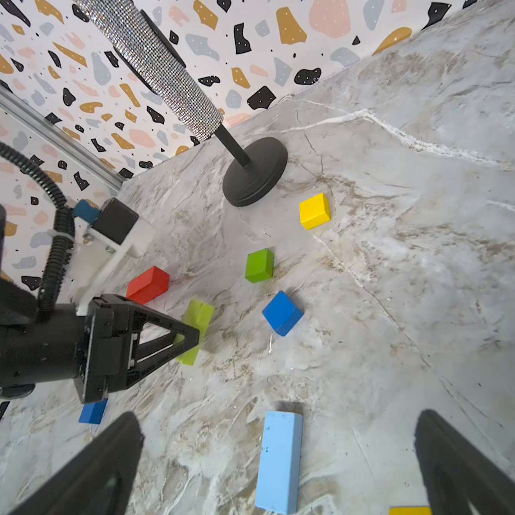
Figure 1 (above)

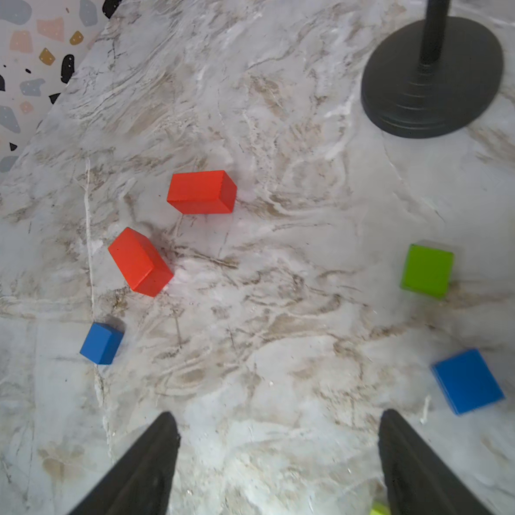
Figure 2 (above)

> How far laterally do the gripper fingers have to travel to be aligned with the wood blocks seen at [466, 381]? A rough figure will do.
0.12 metres right
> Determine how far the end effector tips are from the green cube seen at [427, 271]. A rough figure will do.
0.16 metres
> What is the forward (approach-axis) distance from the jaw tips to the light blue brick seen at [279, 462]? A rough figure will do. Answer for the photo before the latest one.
0.07 metres
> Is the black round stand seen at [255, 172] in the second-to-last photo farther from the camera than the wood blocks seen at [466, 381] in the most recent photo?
yes
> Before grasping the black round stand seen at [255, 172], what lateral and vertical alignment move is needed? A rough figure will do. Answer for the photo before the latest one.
0.03 metres left, then 0.00 metres up
